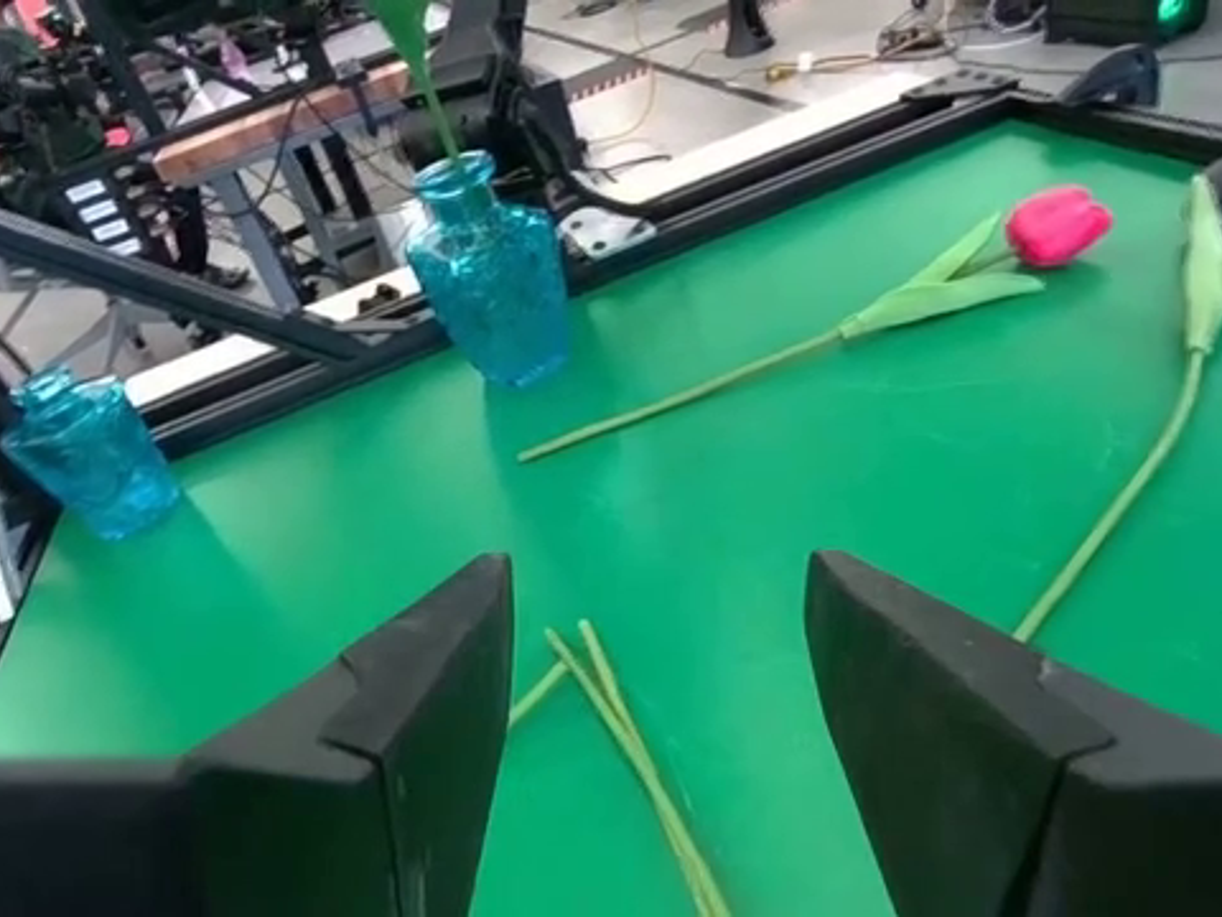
- Say someone nudges the leaf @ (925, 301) straight toward the middle of the picture. Would it slide right or left?
= left
- Reading the image from its left edge, does the leaf come later than the blue vase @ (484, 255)?
= yes
